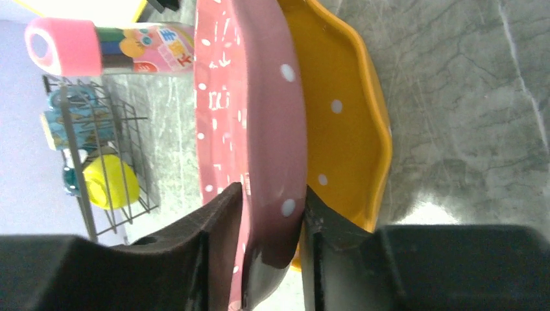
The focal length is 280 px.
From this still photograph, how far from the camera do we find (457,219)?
132mm

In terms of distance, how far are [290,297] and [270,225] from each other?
0.180 m

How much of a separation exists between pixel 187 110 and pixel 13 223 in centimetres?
83.6

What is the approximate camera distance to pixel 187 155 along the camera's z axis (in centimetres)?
37.3

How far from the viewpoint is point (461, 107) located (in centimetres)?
12.1

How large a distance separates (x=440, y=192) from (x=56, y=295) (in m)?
0.146

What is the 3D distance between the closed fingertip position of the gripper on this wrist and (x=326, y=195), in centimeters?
4.7

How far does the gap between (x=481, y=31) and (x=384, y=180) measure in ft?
0.243

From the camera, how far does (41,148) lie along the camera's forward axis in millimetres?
837

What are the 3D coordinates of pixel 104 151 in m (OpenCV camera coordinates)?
(-0.374, -0.006, 0.596)

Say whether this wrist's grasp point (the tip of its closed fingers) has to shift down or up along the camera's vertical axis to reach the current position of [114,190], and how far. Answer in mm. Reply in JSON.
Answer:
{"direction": "down", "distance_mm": 48}

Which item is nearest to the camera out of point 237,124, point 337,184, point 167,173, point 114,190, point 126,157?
point 337,184

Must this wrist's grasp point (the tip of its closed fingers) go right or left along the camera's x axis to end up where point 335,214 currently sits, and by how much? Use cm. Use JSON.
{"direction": "right", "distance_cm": 2.5}

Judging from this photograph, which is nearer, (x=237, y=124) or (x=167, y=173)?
(x=237, y=124)

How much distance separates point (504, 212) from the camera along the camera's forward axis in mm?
117

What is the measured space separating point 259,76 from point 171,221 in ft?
1.502

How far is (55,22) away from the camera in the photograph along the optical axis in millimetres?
200

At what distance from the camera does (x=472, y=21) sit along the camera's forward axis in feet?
0.368

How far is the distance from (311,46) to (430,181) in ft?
0.320

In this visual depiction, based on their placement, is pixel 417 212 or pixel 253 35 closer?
pixel 253 35

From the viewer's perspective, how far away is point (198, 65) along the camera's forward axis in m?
0.235

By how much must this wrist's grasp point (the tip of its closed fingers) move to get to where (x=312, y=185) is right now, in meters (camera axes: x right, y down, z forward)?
(0.027, 0.002, 0.038)

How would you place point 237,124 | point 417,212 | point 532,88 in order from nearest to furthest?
point 532,88, point 417,212, point 237,124

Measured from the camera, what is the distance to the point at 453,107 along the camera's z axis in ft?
0.405

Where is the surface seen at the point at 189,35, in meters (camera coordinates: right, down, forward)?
(-0.083, -0.109, 0.257)

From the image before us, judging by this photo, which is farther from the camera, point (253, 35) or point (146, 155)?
point (146, 155)

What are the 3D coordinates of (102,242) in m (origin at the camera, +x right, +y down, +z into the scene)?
(-0.601, 0.299, 0.942)
